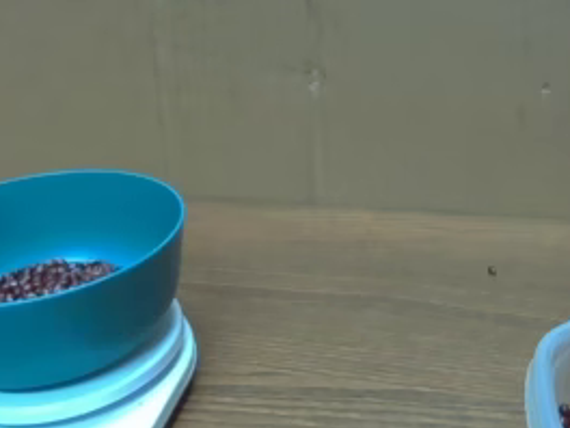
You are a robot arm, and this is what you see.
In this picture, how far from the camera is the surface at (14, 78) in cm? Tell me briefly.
It's 69.2 cm away.
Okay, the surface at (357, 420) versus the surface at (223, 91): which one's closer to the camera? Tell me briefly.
The surface at (357, 420) is nearer the lens.
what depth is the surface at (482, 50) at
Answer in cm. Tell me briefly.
It's roughly 56.3 cm from the lens.
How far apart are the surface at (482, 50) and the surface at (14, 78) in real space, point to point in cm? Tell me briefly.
Straight line: 44.4 cm.
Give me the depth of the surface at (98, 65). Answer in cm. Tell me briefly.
66.2 cm or so.
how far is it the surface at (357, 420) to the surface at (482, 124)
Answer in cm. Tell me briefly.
Just about 30.5 cm.
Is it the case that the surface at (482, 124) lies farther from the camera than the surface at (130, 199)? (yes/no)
Yes
